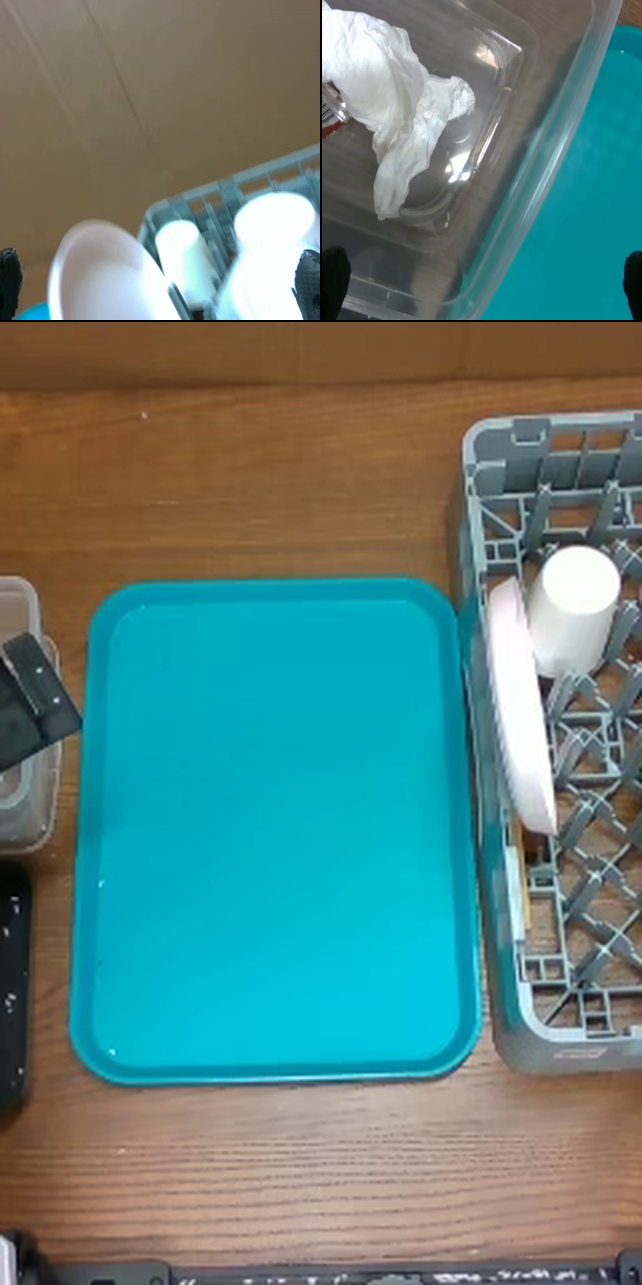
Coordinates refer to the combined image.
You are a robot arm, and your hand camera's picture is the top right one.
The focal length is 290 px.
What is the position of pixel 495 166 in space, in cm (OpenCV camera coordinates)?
(1.0, 0.5, 23.0)

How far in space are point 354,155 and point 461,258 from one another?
113 mm

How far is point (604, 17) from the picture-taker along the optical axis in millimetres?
131

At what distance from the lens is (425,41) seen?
0.214 meters

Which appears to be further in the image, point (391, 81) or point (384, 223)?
point (384, 223)

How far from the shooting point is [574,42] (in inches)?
9.31

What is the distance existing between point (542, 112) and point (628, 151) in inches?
3.49

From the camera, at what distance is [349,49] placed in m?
0.151

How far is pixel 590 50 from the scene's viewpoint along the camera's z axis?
0.132 m

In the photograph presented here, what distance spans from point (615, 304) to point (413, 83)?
253 millimetres

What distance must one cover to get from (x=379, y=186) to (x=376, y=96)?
0.052 meters

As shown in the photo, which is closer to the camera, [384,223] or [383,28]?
[383,28]

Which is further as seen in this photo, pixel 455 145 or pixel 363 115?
pixel 455 145

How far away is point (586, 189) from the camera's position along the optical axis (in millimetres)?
245

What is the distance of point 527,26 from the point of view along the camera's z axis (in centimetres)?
22.8

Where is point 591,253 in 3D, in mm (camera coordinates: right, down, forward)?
(96, 82, 249)

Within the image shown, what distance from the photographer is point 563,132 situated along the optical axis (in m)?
0.131

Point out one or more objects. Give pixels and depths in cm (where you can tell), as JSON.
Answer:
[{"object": "clear tub", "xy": [559, 133]}, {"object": "crumpled white napkin", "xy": [377, 93], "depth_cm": 16.4}]
